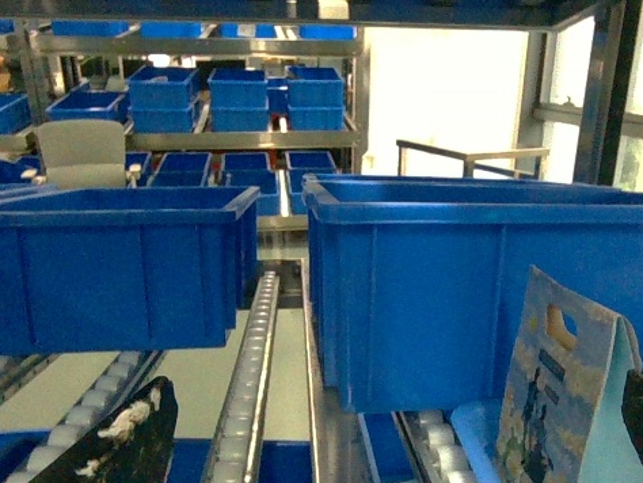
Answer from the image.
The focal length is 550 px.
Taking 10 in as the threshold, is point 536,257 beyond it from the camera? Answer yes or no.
Yes
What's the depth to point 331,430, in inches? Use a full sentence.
From where the picture was taken, point 331,430 is about 16 in away.
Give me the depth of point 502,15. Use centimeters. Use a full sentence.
Measured from the camera, point 502,15 is 94 cm away.
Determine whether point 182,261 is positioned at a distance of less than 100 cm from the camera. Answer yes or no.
Yes
